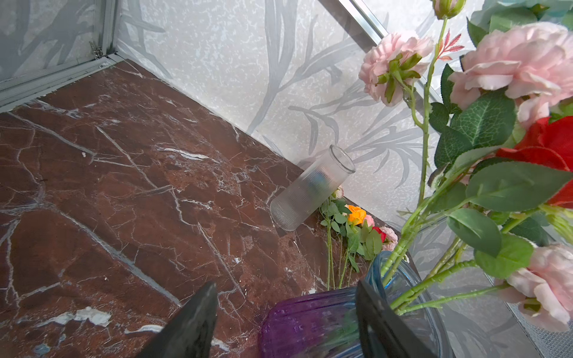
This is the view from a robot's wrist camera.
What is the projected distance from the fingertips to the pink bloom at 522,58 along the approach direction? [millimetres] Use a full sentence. The pink bloom at 522,58 lies ahead of the gripper tips, along the gripper axis, by 106 millimetres.
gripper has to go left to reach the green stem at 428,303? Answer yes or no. No
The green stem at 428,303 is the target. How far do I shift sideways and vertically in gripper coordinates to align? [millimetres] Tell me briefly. You'd move 160 millimetres right and 128 millimetres down.
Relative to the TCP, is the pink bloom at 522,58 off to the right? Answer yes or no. Yes
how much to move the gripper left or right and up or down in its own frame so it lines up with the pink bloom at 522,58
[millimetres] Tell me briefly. Move 177 millimetres right and 95 millimetres up.
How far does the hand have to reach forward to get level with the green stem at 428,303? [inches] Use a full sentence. The green stem at 428,303 lies ahead of the gripper tips, along the gripper axis, by 3.0 inches.
